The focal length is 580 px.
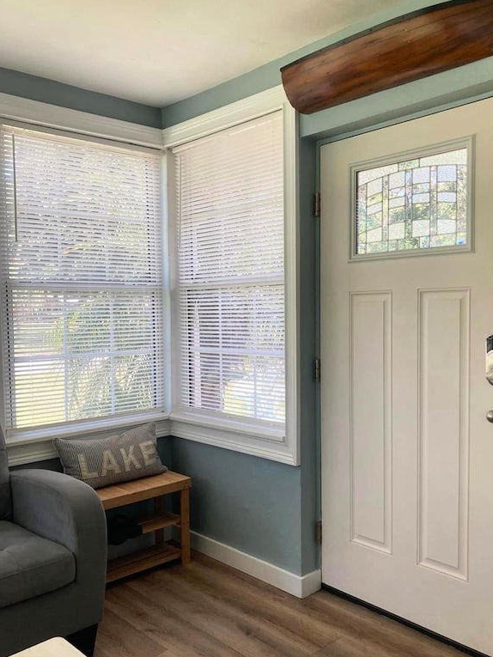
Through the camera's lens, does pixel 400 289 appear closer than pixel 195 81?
Yes

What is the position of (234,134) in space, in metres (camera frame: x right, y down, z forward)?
(-0.06, -0.96, 2.89)

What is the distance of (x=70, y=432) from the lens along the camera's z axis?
9.54 feet

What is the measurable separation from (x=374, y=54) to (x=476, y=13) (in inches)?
15.1

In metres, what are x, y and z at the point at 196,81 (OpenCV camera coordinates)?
(-0.25, -1.21, 2.88)

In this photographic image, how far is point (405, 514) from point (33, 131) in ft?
7.91

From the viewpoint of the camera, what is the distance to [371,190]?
2.46 m

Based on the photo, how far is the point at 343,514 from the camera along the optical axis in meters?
2.59

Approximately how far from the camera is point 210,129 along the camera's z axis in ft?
9.75

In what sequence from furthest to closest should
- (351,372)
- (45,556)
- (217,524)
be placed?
(217,524), (351,372), (45,556)

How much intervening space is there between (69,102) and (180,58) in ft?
2.18

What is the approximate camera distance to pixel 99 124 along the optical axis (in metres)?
3.00

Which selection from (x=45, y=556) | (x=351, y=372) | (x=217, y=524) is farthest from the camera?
(x=217, y=524)

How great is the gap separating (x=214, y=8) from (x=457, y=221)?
1.19m

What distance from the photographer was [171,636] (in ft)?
7.71

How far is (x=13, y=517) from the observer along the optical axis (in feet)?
8.16

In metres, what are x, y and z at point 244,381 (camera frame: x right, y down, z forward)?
(-0.01, 0.27, 2.91)

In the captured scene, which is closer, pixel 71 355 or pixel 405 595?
pixel 405 595

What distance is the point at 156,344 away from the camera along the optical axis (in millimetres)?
3291

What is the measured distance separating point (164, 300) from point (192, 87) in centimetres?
113

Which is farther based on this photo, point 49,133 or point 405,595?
point 49,133

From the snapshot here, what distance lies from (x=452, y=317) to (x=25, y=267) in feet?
6.33

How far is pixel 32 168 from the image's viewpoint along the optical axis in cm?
280
